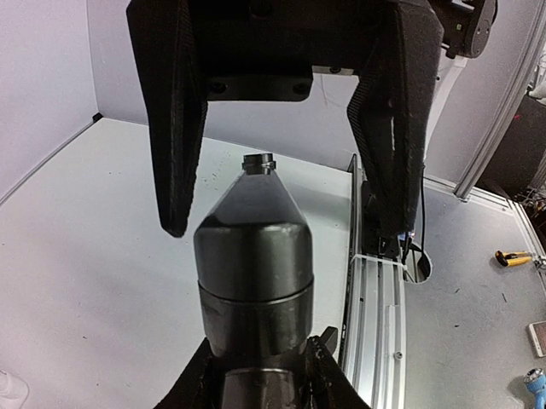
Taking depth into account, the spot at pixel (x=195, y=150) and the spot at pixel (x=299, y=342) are 78 mm apart.
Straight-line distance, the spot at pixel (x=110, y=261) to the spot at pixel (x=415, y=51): 465 mm.
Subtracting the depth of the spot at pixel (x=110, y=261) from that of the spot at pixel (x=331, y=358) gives -332 mm.
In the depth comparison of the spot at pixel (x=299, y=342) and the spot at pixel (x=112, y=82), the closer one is the spot at pixel (x=299, y=342).
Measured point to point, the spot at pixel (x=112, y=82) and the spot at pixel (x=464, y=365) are 1000 mm apart.
